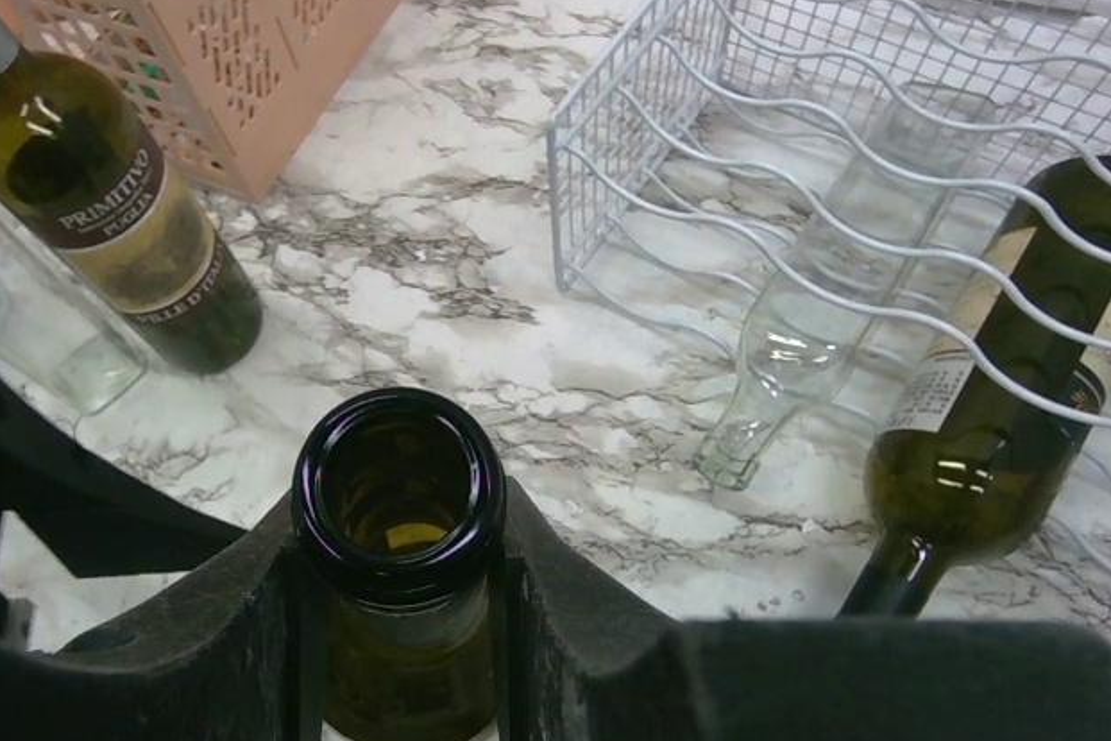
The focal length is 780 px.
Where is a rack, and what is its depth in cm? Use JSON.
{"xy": [770, 47], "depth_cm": 52.1}
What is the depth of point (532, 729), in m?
0.093
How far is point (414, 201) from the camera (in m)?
0.525
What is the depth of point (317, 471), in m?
0.121
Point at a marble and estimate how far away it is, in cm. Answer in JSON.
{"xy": [390, 246], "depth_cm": 51.3}
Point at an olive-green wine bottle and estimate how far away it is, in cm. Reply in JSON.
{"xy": [399, 469], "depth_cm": 13.4}
